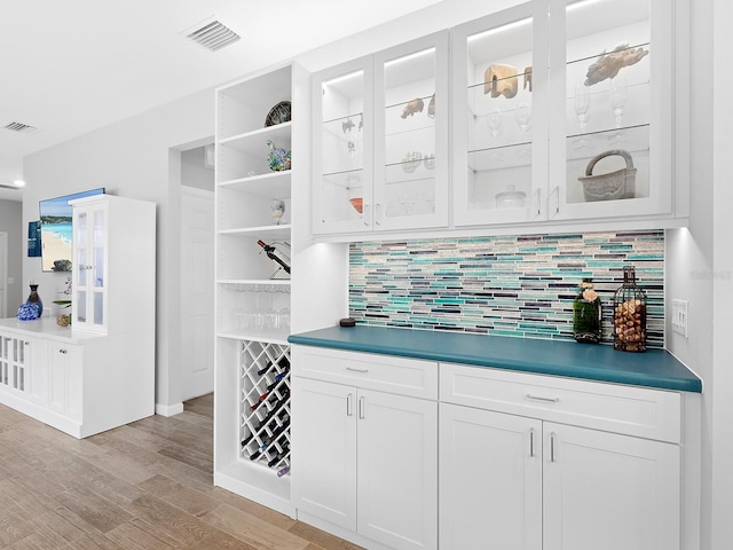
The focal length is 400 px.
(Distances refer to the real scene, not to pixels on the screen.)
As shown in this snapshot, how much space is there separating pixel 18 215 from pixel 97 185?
5143 millimetres

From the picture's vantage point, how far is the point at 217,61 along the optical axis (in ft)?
9.32

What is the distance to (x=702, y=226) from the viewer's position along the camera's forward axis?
1248mm

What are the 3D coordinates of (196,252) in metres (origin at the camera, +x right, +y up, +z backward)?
(-1.67, 0.22, -3.92)

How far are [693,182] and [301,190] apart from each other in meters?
1.67

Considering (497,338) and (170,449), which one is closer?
(497,338)

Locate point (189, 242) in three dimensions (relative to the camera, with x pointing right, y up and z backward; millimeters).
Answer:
(-1711, 316, -3859)

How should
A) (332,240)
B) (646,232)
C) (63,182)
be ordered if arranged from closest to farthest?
(646,232) → (332,240) → (63,182)

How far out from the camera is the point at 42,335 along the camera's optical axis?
3367 millimetres

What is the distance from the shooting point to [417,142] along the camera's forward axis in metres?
1.93

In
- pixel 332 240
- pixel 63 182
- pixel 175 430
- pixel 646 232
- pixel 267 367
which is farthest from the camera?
pixel 63 182

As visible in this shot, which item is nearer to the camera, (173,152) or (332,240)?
(332,240)

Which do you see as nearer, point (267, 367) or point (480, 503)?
point (480, 503)

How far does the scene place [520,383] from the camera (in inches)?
58.0

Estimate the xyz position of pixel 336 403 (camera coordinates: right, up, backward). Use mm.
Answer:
(-144, -611, -1894)

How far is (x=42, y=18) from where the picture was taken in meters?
2.34

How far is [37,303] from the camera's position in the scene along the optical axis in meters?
4.18

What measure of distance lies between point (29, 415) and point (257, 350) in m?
2.60

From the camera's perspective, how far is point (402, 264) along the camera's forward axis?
2.33 metres

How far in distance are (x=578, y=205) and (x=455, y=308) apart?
2.75 ft

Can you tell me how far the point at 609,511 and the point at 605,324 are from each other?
31.2 inches

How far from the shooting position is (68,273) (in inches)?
175

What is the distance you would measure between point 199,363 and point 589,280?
357 centimetres
